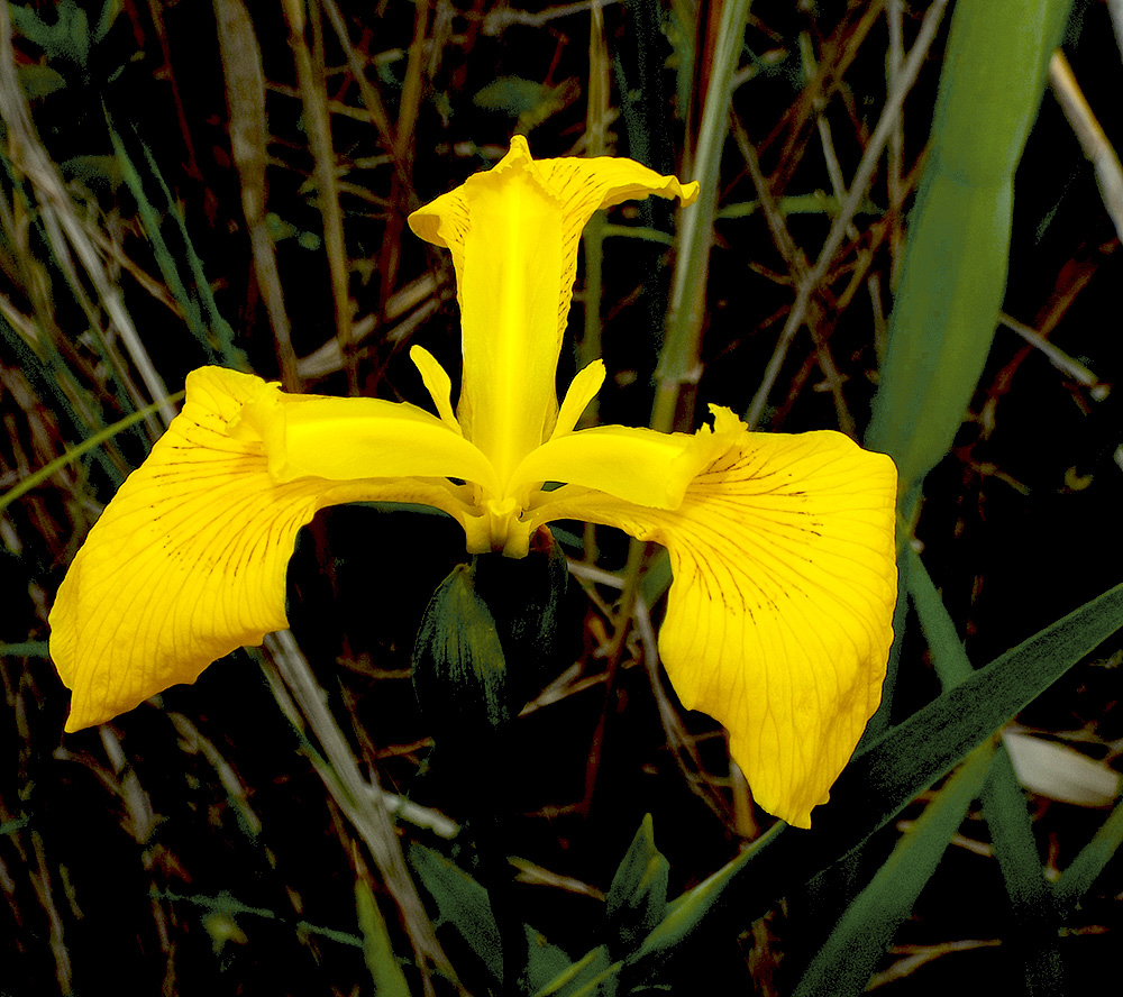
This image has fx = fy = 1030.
What's the distance to the yellow petal located at (x=775, y=602) from the camera position?
[A] 319 millimeters
[B] 184 millimeters
[C] 106 millimeters
Answer:
C
What's the distance to the green flower bud located at (x=487, y=639) from the camera position?
[A] 65 millimeters
[B] 198 millimeters
[C] 345 millimeters
[D] 114 millimeters
Answer:
D
What's the distance to pixel (x=719, y=517) from the camera position?
[A] 59 millimeters
[B] 115 millimeters
[C] 227 millimeters
Answer:
B
What's the distance to pixel (x=245, y=632) from the camera position?
[A] 50 millimeters
[B] 109 millimeters
Answer:
B
